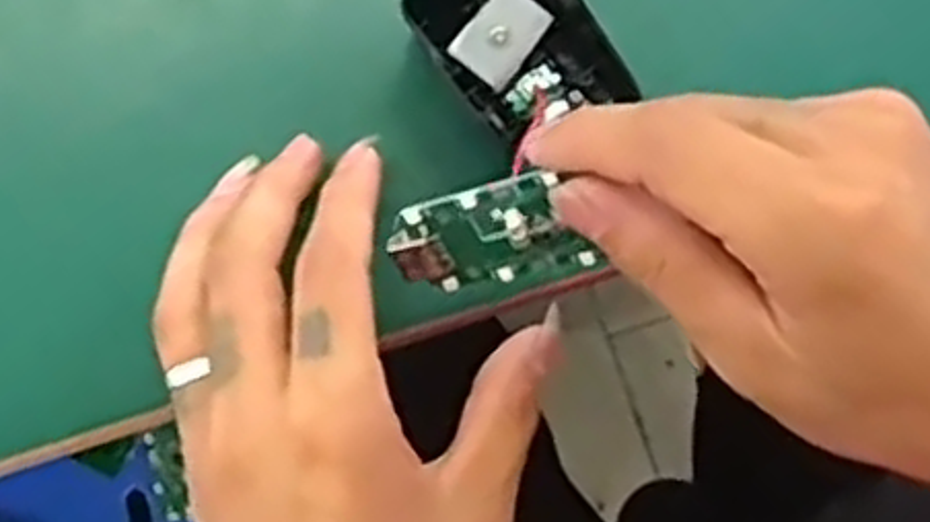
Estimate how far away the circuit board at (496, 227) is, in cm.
32.6
